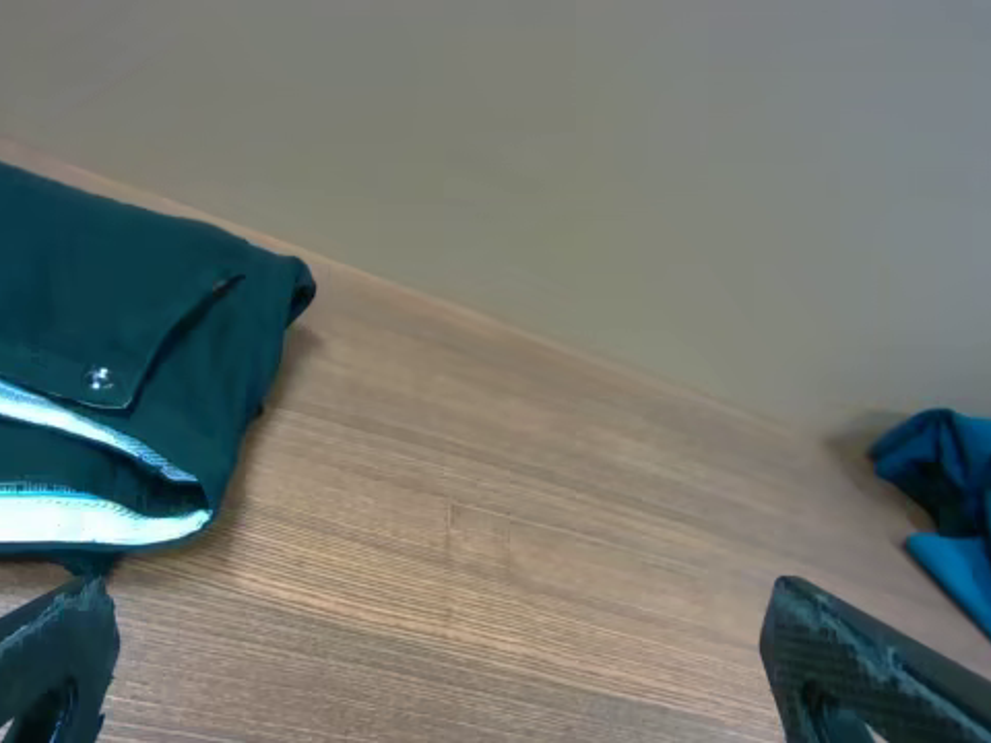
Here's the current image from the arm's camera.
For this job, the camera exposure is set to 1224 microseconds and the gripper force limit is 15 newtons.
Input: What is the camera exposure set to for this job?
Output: The camera exposure is set to 1224 microseconds.
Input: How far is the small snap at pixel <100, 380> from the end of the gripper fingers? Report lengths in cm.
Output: About 25.6 cm.
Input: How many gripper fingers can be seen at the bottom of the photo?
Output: Two gripper fingers can be seen.
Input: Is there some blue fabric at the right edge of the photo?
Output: Yes, there is some blue fabric at the right edge.
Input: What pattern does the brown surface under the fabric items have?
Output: It has a streaky wood-grain pattern of fine lines.
